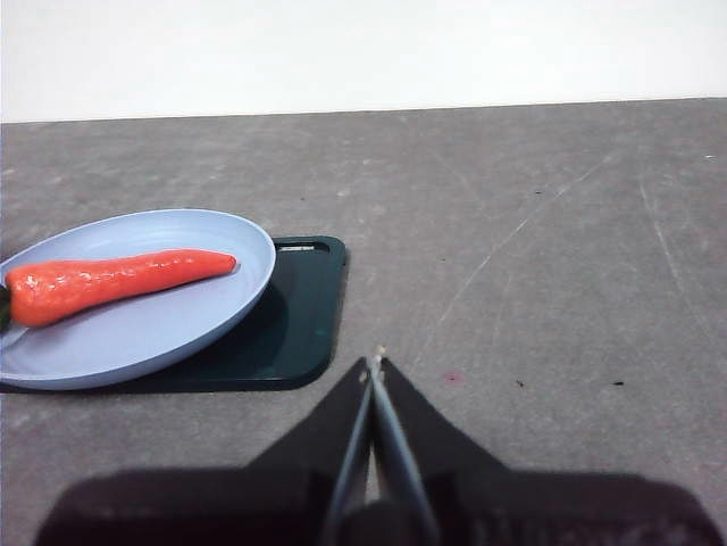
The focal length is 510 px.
Q: Now determine: point (x=226, y=100) or the plate near (x=170, y=330), which is farther from the camera? Answer in JSON.
A: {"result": "point (x=226, y=100)"}
Q: Looking at this photo, is the carrot near (x=114, y=282) or point (x=392, y=253) farther from where the picture was taken? Answer in JSON.
A: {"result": "point (x=392, y=253)"}
Q: Check if point (x=368, y=379) is closer to camera than point (x=557, y=306). Answer in JSON.
A: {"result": true}
Q: distance camera point (x=105, y=118)
In cm, please. Answer in JSON.
A: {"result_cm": 76.5}
Q: By how much does the camera's distance to point (x=617, y=444) exceed its distance to point (x=432, y=461) in cm? Answer in JSON.
A: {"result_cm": 16.8}
